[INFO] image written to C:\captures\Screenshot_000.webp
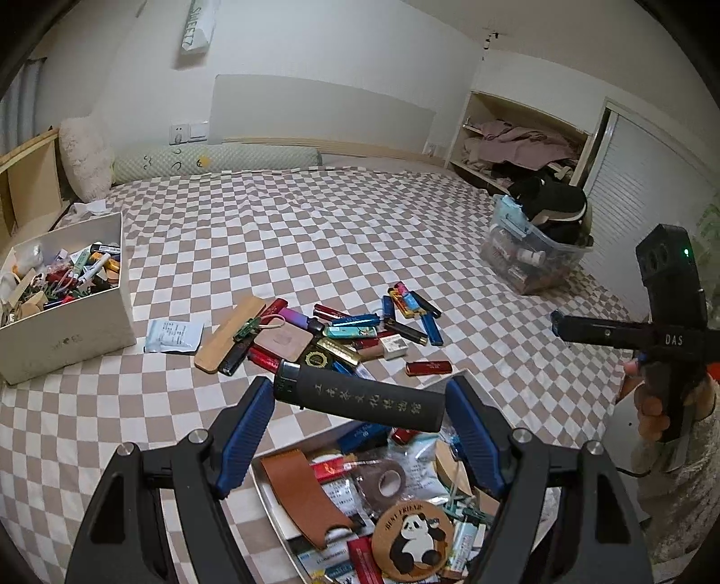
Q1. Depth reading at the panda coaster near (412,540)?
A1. 0.20 m

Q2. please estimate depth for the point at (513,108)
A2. 1.10 m

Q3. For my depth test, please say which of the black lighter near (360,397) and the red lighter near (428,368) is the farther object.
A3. the red lighter

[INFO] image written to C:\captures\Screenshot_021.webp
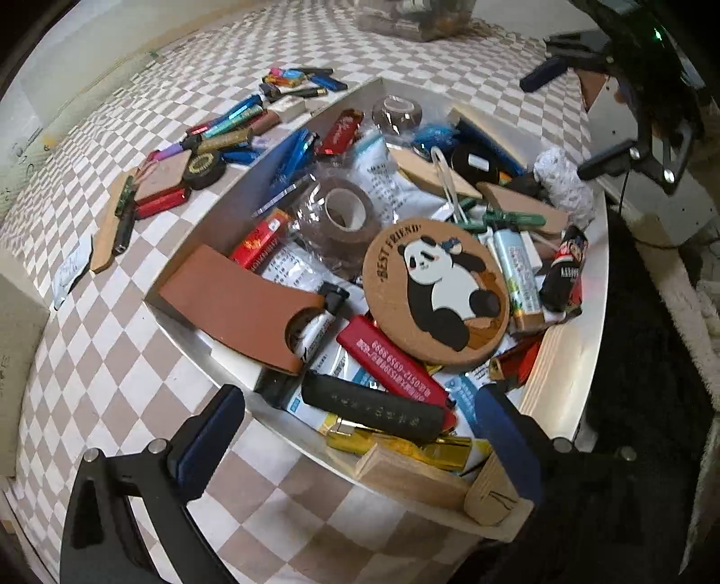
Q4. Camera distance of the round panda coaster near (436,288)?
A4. 0.15 m

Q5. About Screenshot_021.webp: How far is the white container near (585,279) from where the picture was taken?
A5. 0.17 m

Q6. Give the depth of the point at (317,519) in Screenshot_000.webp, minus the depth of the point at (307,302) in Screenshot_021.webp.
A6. 0.06 m

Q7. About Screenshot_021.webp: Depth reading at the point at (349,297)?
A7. 0.17 m

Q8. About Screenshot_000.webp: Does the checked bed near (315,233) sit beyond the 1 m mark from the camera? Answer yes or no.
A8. no

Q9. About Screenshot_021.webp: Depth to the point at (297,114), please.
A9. 0.28 m

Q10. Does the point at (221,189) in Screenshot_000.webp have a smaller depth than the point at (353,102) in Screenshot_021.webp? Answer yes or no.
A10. no

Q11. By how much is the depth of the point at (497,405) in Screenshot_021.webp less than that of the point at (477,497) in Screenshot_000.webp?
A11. 0.16 m

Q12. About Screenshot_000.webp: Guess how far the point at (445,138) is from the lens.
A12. 1.43 m

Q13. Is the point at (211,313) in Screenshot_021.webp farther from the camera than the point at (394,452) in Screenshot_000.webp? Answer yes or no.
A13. no

